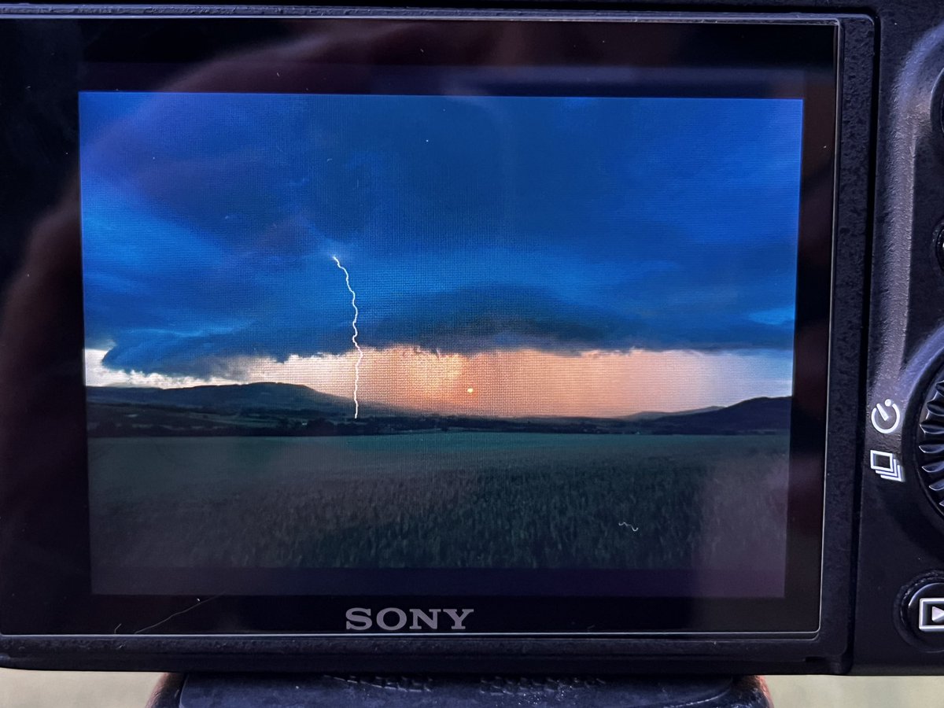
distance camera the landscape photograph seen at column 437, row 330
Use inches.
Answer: 2.7 inches
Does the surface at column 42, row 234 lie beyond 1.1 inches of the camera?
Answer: yes
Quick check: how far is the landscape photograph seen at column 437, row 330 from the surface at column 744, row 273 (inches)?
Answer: 1.0 inches
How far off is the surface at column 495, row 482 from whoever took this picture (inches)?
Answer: 2.8 inches
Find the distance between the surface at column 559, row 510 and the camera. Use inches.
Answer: 2.8 inches
